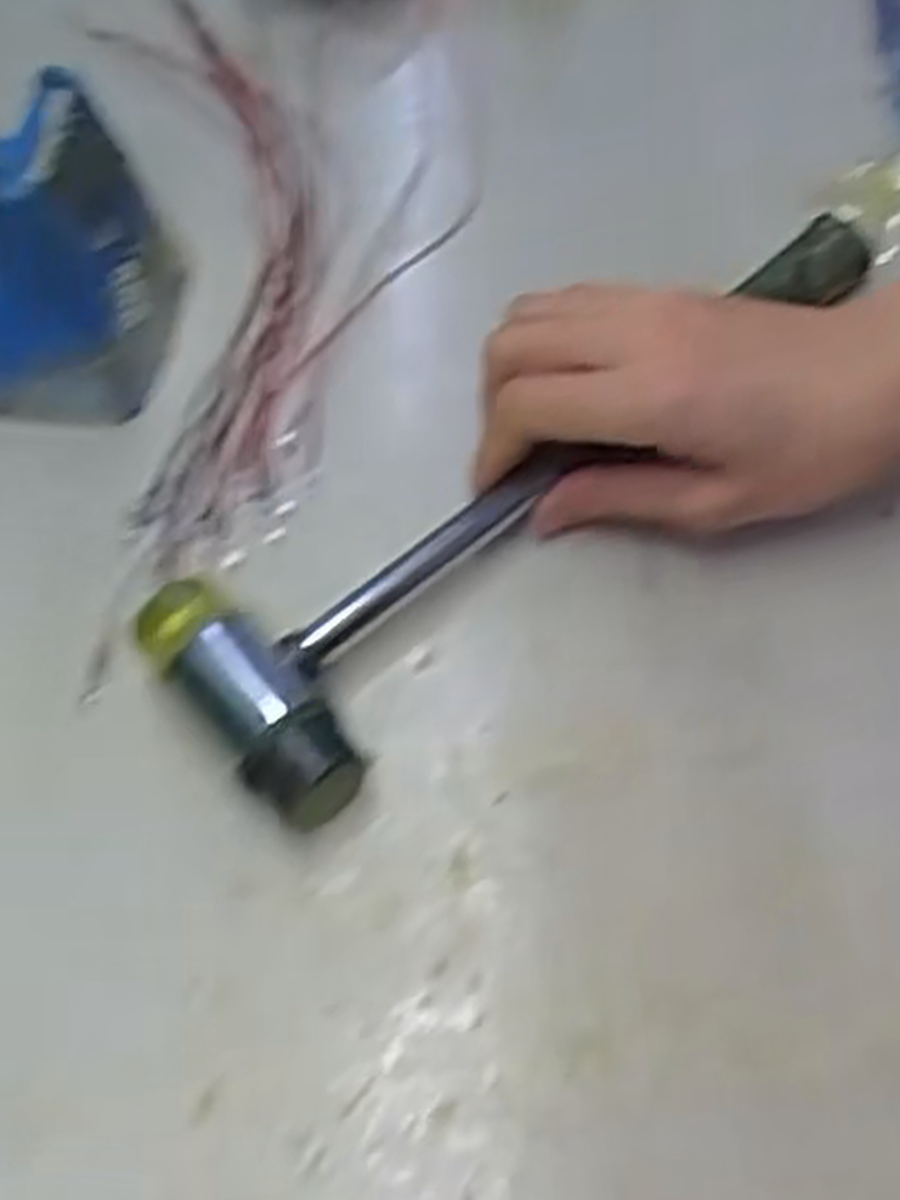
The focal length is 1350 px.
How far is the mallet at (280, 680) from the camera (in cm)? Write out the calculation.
Edge pixels: (250, 793), (834, 210)
True size ≈ 25.4 cm
Size in pixels = √((834 - 250)² + (793 - 210)²) = 825 px
Distance = focal length × true size / size in pixels = 1350 × 25.4 / 825 = 41.6 cm
